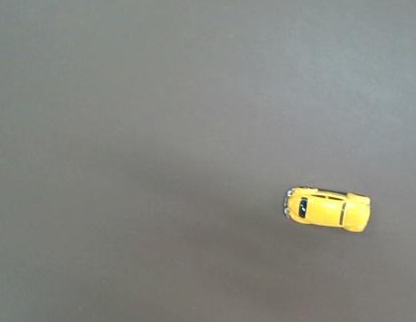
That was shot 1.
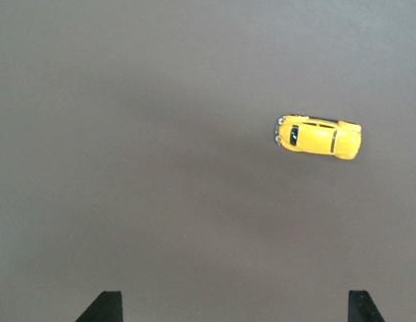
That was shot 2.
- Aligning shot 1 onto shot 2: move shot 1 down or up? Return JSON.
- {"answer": "up"}
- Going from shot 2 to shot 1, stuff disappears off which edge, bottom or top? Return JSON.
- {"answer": "bottom"}
